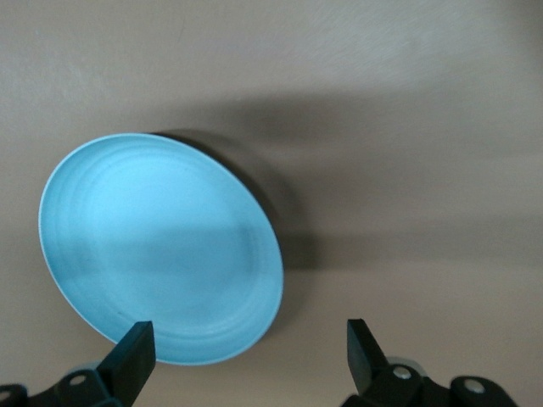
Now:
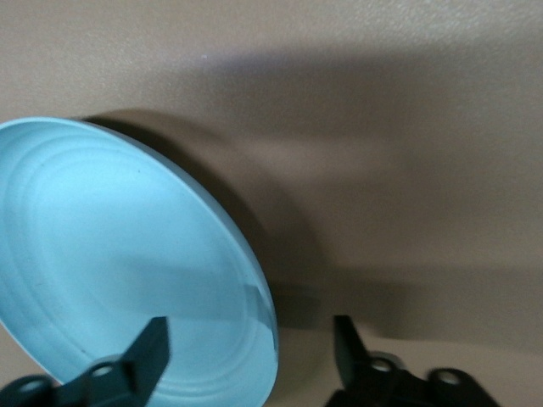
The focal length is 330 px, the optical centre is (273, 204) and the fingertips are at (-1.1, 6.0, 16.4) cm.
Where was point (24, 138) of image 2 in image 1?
[102, 148]
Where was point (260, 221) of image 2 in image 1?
[269, 198]
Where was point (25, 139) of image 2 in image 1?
[103, 149]
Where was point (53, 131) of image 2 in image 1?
[127, 142]
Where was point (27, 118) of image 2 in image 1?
[113, 135]
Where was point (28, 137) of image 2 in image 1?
[106, 147]
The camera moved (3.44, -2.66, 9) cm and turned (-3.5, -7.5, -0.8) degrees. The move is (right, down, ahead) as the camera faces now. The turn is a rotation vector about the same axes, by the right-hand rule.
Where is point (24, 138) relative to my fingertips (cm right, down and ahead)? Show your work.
Match in image 1: (102, 148)
Lens distortion: small
With the camera's turn undone = (102, 148) rotated by (3.5, 7.5, 0.8) degrees = (153, 129)
Disparity in x = 153 - 24 = 129 px
Pixels from centre = 153 - 273 = -120 px
Depth = (focal length * move right - pixels from centre * move ahead) / disparity = (330 * 3.44 - (-120) * 9) / 129 = (1135.2 - (-1080)) / 129 = 2215.2 / 129 = 17.2 cm
Right of the camera ~ -13.2 cm
Down from the camera ~ -3.5 cm
Offset = (right, down, depth) - fingertips = (-13.2, -3.5, 17.2) - (-1.1, 6.0, 16.4) = (-12.1, -9.5, 0.8) cm
Would the fingertips close on that exact spot? no
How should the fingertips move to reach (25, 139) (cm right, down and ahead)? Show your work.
Match in image 1: (103, 149)
Lens distortion: small
With the camera's turn undone = (103, 149) rotated by (3.5, 7.5, 0.8) degrees = (154, 130)
Disparity in x = 154 - 25 = 129 px
Pixels from centre = 154 - 273 = -119 px
Depth = (focal length * move right - pixels from centre * move ahead) / disparity = (330 * 3.44 - (-119) * 9) / 129 = (1135.2 - (-1071)) / 129 = 2206.2 / 129 = 17.1 cm
Right of the camera ~ -13.1 cm
Down from the camera ~ -3.4 cm
Offset = (right, down, depth) - fingertips = (-13.1, -3.4, 17.1) - (-1.1, 6.0, 16.4) = (-12.0, -9.4, 0.7) cm
Would the fingertips close on that exact spot? no
